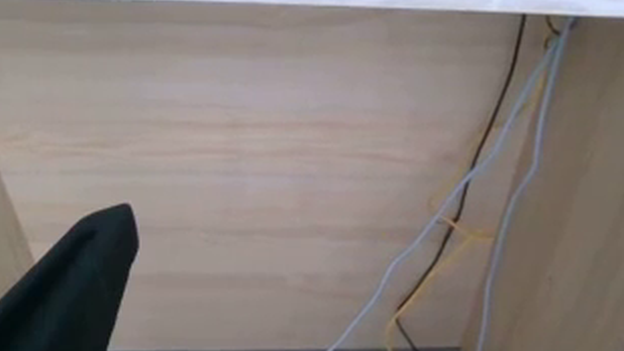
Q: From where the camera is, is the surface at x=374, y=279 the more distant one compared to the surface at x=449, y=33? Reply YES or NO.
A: YES
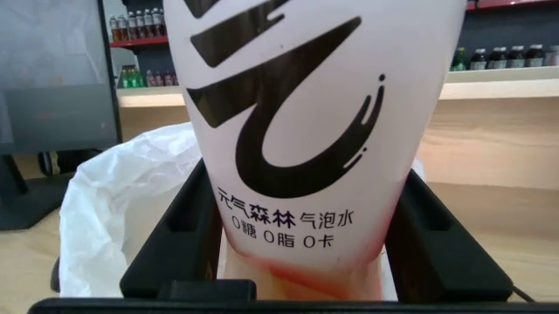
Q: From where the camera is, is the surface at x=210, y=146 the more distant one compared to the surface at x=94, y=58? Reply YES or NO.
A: NO
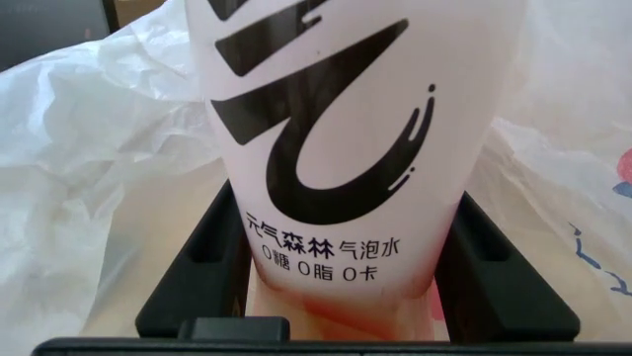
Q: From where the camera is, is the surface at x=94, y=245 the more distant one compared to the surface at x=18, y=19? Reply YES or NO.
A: NO
